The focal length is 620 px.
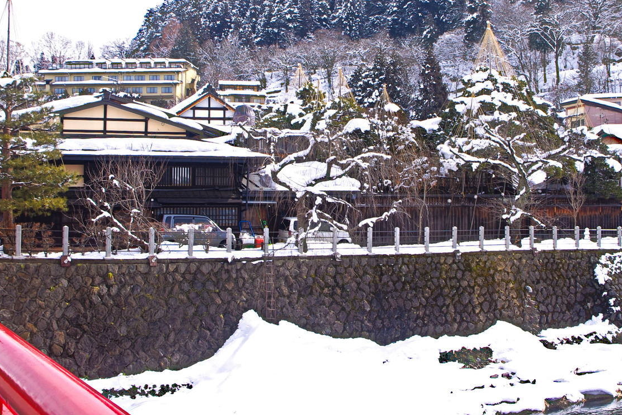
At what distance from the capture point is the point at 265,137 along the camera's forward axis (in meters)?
24.2

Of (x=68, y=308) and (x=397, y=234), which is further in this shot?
(x=397, y=234)

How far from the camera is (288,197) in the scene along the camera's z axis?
2416 centimetres

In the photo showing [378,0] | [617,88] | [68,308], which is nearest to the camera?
[68,308]

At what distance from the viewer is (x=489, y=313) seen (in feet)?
65.6

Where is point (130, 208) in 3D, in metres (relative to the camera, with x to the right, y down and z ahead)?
(-5.59, 0.00, 19.69)

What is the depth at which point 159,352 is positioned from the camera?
16.2m

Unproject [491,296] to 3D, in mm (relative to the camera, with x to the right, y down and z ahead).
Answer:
(5858, 2874, 20211)

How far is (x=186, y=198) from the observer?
77.3 ft

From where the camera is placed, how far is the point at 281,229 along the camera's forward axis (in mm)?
24467

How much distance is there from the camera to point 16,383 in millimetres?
1392

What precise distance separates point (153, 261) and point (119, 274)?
894 millimetres

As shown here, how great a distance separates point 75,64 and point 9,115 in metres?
55.6

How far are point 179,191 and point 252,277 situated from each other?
722cm

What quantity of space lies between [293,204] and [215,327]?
808 centimetres

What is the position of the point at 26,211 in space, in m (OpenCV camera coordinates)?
(-8.79, 0.08, 19.68)

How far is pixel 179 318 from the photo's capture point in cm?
1657

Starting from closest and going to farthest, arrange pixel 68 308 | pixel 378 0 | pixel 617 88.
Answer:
pixel 68 308, pixel 617 88, pixel 378 0

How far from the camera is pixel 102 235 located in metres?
18.7

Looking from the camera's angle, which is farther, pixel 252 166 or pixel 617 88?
pixel 617 88

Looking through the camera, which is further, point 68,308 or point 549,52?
point 549,52

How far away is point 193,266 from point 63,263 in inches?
126

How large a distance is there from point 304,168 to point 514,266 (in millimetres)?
7854
